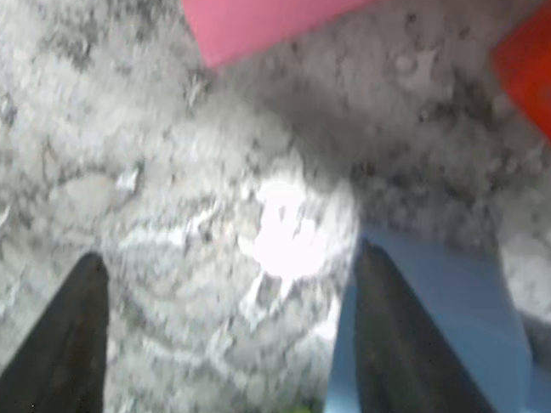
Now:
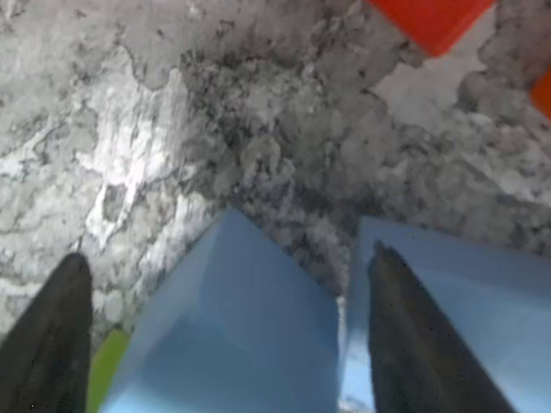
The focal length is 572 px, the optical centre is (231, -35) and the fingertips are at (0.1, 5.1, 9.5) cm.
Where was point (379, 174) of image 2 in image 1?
[542, 320]
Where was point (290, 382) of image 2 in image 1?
out of view
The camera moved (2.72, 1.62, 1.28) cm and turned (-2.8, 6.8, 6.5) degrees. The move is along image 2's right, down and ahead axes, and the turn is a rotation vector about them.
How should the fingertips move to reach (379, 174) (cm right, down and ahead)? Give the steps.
Match in image 1: (542, 320)
Lens distortion: small
With the camera's turn undone = (542, 320) rotated by (2.8, -6.8, -6.5) degrees = (485, 233)
Shift in x = 485 - 379 = 106 px
Pixels from centre = 485 - 231 = 254 px
Depth = (focal length * move right - pixels from centre * move ahead) / shift = (572 * 2.72 - 254 * 1.28) / 106 = (1555.84 - 325.12) / 106 = 1230.72 / 106 = 11.6 cm
Right of the camera: about 3.0 cm
Down from the camera: about 4.0 cm
From the fingertips = (right, down, depth) - fingertips = (3.0, 4.0, 11.6) - (0.1, 5.1, 9.5) = (2.9, -1.1, 2.1) cm
Would closing now pinch that exact spot? no
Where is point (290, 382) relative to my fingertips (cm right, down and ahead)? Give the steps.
Match in image 1: out of view, so can't triangulate
Depth by eye: about 9.0 cm
Right of the camera: about 0.9 cm
Down from the camera: about 6.2 cm
From the fingertips = (right, down, depth) - fingertips = (0.9, 6.2, 9.0) - (0.1, 5.1, 9.5) = (0.8, 1.1, -0.5) cm
Would closing now pinch that exact spot? yes
